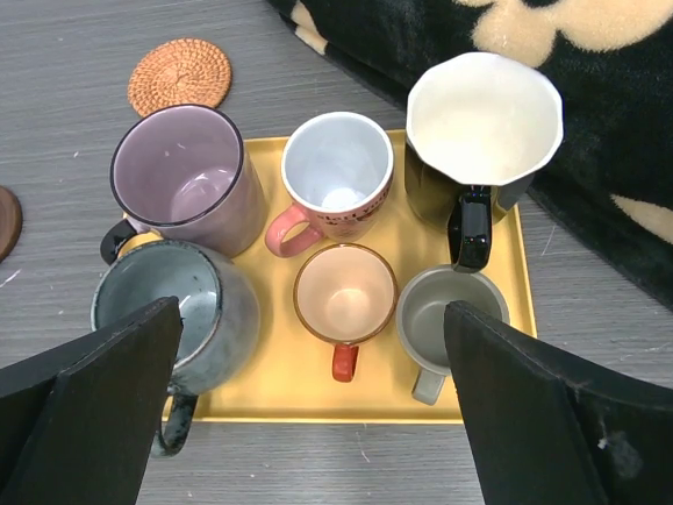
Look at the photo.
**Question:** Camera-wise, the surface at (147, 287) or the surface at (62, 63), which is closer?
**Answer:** surface at (147, 287)

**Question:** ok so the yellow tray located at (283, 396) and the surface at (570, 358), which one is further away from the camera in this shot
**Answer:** yellow tray located at (283, 396)

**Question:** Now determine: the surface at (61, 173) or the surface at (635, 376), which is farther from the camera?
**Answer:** surface at (61, 173)

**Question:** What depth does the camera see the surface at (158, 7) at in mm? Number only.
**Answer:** 456

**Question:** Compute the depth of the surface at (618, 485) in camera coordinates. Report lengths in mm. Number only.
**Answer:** 66

